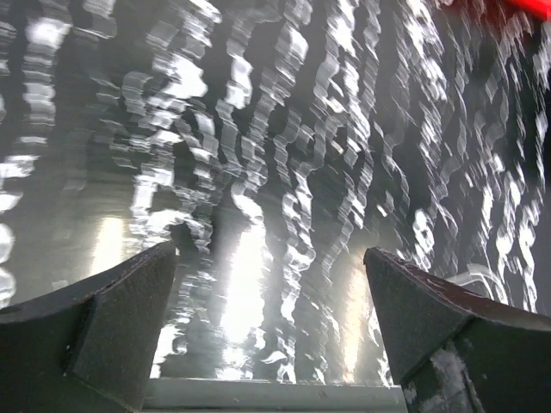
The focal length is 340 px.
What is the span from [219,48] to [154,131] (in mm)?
110

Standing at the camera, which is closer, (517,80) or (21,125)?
(21,125)

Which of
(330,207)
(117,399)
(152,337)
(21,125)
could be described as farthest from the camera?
(330,207)

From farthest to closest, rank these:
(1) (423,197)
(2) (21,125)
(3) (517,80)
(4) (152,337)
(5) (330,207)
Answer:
1. (3) (517,80)
2. (1) (423,197)
3. (5) (330,207)
4. (2) (21,125)
5. (4) (152,337)

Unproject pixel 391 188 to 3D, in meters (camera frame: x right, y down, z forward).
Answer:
(0.135, -0.026, 0.395)

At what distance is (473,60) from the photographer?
440mm

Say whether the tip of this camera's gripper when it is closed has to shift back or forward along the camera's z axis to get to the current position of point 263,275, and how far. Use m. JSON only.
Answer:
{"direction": "forward", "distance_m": 0.198}

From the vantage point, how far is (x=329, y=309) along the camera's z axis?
1.204 feet

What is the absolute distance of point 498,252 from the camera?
0.438 meters

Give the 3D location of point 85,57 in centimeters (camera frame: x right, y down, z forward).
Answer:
(-17.7, -14.2, 30.8)

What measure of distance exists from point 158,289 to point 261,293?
231 mm

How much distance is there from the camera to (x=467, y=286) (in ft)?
1.383

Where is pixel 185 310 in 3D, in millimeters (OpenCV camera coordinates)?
(-88, 98, 325)

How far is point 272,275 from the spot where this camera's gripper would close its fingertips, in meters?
0.207

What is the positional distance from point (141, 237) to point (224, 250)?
0.079 meters

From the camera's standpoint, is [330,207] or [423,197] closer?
[330,207]

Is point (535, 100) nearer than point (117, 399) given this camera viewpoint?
No

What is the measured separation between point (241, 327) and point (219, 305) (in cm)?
3.3

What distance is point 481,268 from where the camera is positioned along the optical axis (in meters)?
0.429

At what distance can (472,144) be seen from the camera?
433mm

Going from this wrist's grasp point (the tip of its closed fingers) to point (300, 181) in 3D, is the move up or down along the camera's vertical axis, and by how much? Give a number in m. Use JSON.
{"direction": "up", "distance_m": 0.049}

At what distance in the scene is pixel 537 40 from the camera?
0.474 m

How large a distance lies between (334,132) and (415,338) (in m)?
0.305

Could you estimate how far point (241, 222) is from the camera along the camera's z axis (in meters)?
0.343

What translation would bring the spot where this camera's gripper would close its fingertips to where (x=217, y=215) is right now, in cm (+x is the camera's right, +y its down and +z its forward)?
(-5.7, -1.3, 18.8)

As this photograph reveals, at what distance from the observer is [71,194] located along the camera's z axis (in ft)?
0.987

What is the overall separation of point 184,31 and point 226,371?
0.344 m
